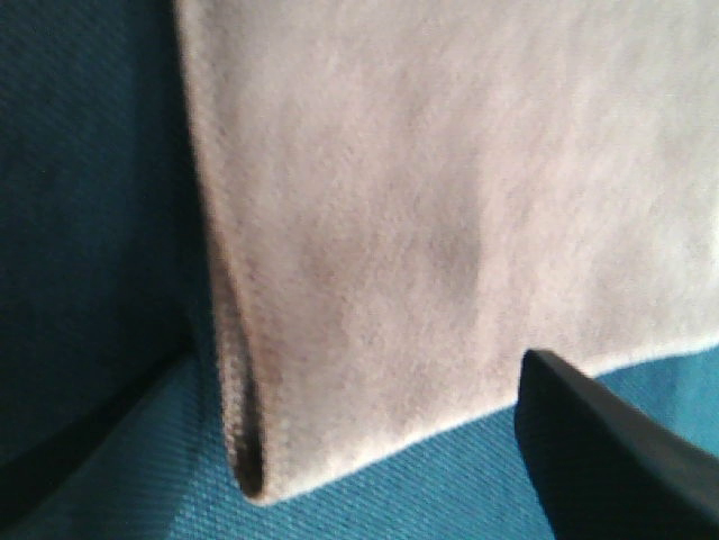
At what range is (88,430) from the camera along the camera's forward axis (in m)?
0.085

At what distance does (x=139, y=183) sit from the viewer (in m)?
0.105

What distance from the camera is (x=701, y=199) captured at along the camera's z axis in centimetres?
18.4

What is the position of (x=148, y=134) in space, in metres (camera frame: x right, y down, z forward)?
(-0.039, -0.021, 0.104)

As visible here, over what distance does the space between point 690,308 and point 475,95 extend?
4.89 inches

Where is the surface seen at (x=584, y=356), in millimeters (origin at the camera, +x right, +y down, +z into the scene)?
(71, 35, 175)

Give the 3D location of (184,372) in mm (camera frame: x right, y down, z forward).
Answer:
(-34, 25, 109)

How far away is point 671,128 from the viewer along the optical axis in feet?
0.551

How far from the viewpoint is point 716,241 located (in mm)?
194

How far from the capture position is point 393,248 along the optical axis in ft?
0.431

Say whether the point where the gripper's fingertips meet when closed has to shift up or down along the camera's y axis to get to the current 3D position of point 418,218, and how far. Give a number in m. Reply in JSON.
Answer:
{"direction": "up", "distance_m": 0.038}

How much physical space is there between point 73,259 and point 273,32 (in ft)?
0.185

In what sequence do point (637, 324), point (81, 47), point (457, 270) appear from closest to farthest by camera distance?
point (81, 47) < point (457, 270) < point (637, 324)

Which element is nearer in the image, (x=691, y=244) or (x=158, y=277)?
(x=158, y=277)

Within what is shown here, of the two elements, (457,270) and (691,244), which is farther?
(691,244)

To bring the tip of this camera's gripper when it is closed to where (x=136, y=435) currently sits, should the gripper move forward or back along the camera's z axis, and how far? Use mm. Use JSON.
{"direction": "back", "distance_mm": 32}

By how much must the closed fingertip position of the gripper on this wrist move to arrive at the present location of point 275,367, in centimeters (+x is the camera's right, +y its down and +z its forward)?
(-1.8, -0.5, 0.1)

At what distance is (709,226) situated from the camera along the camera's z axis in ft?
0.622

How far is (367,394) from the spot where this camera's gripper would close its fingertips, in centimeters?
1.6

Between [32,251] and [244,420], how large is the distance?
53 millimetres

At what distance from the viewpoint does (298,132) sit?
11.3 cm

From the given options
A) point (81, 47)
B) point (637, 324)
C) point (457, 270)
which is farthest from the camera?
point (637, 324)

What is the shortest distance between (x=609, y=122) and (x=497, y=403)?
0.279 ft

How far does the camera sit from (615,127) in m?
0.157

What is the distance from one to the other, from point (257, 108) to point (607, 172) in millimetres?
105

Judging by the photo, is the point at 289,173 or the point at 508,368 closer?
the point at 289,173

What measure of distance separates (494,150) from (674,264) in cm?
9.0
